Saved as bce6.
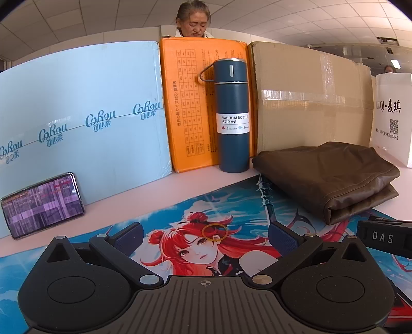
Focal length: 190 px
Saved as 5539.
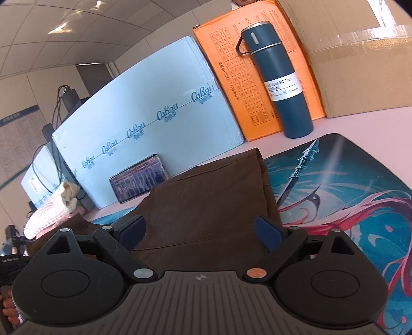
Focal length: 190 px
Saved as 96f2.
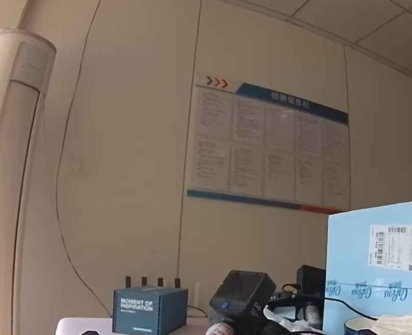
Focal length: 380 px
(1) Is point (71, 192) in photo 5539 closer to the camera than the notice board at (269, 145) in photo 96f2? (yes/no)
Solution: Yes.
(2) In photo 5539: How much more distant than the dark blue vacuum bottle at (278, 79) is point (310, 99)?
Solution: 0.050 m.
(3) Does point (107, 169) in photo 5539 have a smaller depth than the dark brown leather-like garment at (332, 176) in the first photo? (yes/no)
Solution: No.
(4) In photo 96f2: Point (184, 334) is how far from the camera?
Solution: 0.775 m.
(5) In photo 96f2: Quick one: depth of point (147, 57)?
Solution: 2.270 m.
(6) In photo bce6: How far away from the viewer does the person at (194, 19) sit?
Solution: 0.703 m.
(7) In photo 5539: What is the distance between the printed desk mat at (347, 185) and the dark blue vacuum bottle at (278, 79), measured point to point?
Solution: 0.217 m.
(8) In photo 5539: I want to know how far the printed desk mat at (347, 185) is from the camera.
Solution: 0.167 m.
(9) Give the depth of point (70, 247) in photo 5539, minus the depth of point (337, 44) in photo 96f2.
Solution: -2.779 m.
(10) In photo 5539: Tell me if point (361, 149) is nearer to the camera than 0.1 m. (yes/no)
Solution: No.
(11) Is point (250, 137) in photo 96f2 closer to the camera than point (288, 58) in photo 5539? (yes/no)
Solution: No.
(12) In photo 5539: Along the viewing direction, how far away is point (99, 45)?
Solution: 2.623 m.
